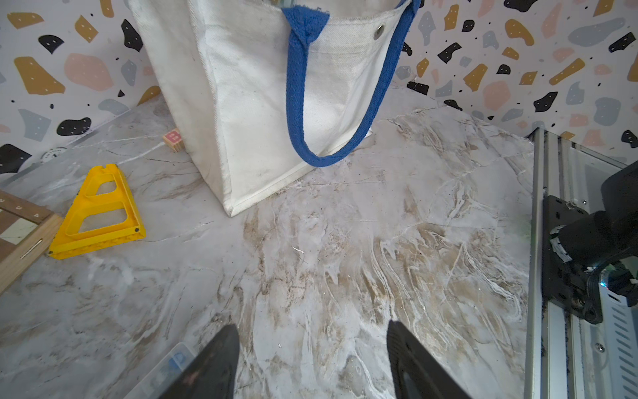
Which ways, and how much each, should the gripper shift so its fingertips land on the small wooden letter block near (173,140), in millimetres? Format: JSON Use signs: + is right and down and forward.
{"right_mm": -233, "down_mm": -14, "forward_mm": 315}

